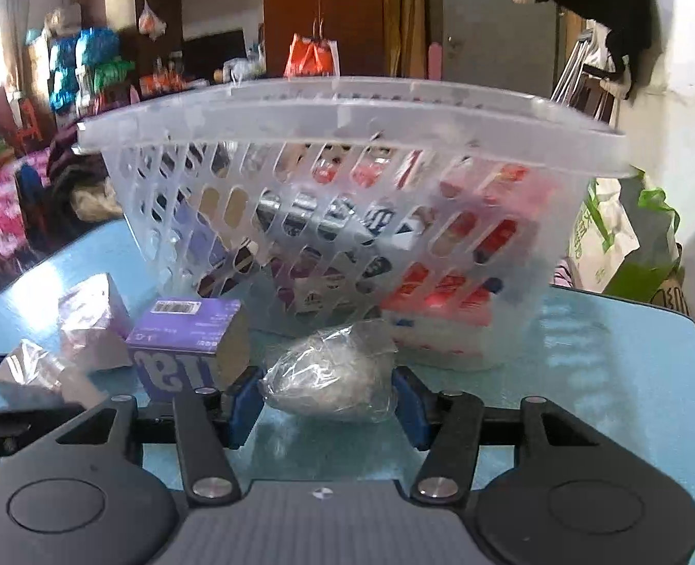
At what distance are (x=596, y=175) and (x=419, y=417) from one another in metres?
0.104

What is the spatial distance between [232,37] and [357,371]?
3.071 meters

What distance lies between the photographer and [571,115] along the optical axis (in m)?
0.181

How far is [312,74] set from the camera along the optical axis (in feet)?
6.866

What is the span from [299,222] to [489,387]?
12.7 centimetres

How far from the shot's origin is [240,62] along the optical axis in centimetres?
230.7

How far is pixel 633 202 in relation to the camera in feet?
1.802

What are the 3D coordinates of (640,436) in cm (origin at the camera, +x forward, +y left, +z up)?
(14.6, -15.5, -8.0)

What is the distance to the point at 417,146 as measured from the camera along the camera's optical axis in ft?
0.406

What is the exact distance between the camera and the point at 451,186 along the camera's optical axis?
14.1 cm

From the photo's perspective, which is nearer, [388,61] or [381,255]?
[381,255]

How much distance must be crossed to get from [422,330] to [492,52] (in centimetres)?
257.3

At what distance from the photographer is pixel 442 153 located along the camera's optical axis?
0.122 m

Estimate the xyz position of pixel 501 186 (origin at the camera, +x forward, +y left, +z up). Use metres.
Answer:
(0.135, -0.059, 0.036)

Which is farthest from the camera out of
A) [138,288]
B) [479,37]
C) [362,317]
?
[479,37]

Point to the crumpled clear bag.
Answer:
(333, 378)

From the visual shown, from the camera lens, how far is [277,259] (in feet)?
0.631

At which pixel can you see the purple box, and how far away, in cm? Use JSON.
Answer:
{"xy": [189, 341], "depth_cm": 15.5}

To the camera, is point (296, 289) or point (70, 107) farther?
point (70, 107)
